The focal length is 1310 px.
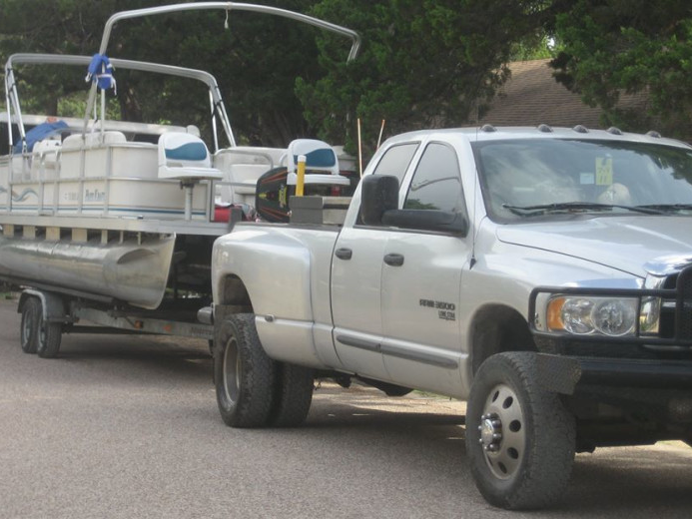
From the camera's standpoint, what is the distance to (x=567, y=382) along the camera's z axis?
605cm

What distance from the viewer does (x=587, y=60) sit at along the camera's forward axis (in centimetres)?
1431

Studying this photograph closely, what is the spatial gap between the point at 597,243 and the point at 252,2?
18780 mm

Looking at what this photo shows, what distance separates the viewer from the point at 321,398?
39.0ft

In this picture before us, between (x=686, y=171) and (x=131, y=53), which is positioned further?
(x=131, y=53)

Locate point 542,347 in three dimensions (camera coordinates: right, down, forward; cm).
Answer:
(94, 42, 629)

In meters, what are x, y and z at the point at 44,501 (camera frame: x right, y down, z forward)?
(-1.60, 1.29, 6.98)

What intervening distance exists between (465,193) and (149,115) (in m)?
21.9

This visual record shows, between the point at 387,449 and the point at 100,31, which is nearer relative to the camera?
the point at 387,449

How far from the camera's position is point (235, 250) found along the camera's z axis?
32.5 feet

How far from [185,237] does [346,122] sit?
771 cm

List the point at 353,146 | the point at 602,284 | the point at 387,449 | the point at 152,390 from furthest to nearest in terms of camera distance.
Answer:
the point at 353,146
the point at 152,390
the point at 387,449
the point at 602,284

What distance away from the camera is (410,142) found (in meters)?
8.41

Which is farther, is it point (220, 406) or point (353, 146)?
point (353, 146)

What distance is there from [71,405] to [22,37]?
16.6 meters

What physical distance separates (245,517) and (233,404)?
3.07 m

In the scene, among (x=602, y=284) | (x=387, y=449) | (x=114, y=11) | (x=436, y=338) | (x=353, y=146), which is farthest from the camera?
(x=114, y=11)

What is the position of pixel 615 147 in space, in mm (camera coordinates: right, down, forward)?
(1635, -681, 7974)

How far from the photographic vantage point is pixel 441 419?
35.0 ft

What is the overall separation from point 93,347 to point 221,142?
7492 mm

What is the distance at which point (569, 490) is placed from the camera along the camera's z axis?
294 inches

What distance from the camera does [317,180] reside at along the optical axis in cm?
1198

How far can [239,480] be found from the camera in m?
7.64
